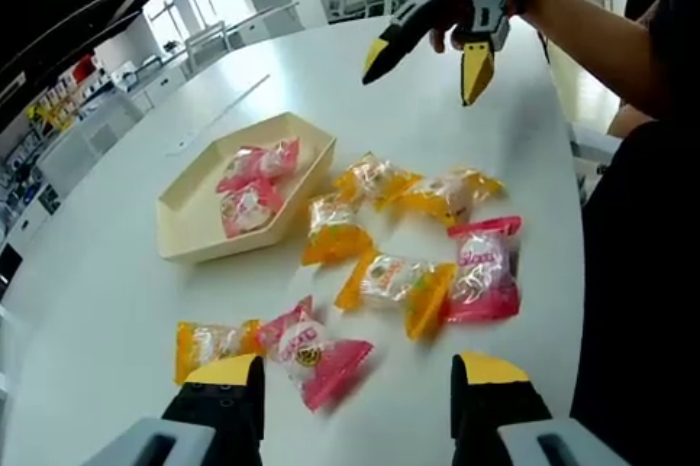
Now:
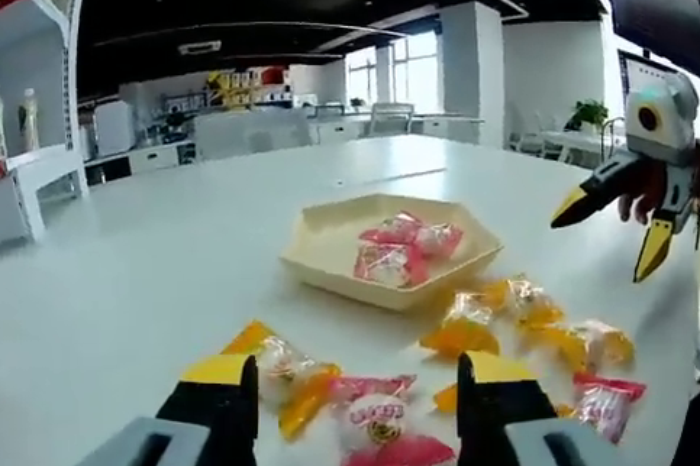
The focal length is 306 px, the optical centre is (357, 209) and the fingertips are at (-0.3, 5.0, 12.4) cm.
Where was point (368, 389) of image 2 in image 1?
[284, 326]
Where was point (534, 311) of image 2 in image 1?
[386, 187]
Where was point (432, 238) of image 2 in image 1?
[270, 162]
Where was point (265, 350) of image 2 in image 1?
[200, 344]
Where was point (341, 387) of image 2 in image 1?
[264, 335]
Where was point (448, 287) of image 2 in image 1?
[303, 201]
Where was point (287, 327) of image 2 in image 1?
[202, 310]
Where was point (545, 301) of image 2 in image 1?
[394, 172]
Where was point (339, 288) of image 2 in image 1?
[221, 252]
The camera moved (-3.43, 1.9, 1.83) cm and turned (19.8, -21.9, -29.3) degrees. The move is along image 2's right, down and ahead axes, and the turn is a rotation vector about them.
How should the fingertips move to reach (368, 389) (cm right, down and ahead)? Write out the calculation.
Match in image 1: (284, 326)
Lens distortion: too large to triangulate
Depth ≈ 13.3 cm
Right of the camera ≈ 0.6 cm
Down from the camera ≈ 9.0 cm
From the fingertips = (right, down, depth) − fingertips = (0.6, 9.0, 13.3) − (-0.3, 5.0, 12.4) = (0.9, 4.0, 0.9) cm
Is that point where the fingertips would close? no
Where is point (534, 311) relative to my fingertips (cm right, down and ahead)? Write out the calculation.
Match in image 1: (386, 187)
Lens distortion: too large to triangulate
Depth ≈ 17.7 cm
Right of the camera ≈ 12.2 cm
Down from the camera ≈ 7.1 cm
From the fingertips = (right, down, depth) − fingertips = (12.2, 7.1, 17.7) − (-0.3, 5.0, 12.4) = (12.5, 2.1, 5.3) cm
Is that point where the fingertips would close? no
